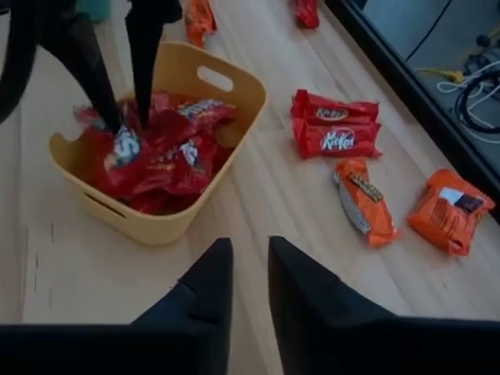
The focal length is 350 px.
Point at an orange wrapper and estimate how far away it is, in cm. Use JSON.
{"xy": [361, 199], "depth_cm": 27.3}
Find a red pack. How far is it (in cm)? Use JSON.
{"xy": [324, 141], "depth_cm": 30.7}
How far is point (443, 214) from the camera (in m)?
0.278
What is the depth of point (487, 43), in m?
2.110
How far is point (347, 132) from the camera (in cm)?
31.5
